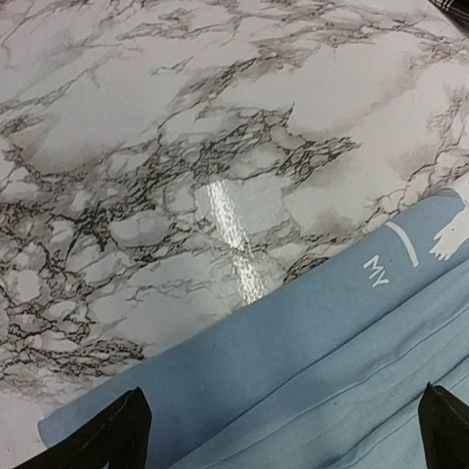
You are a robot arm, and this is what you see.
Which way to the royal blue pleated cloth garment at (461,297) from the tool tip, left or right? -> Going by the photo, right.
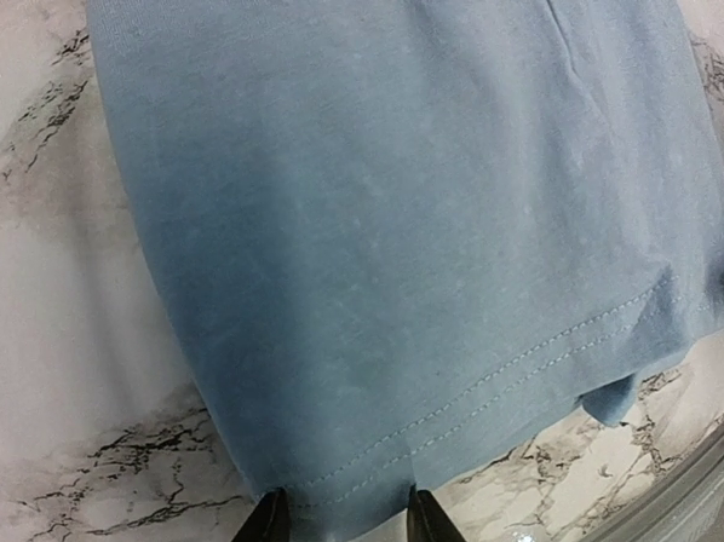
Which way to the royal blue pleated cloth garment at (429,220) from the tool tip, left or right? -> Going by the photo, right.
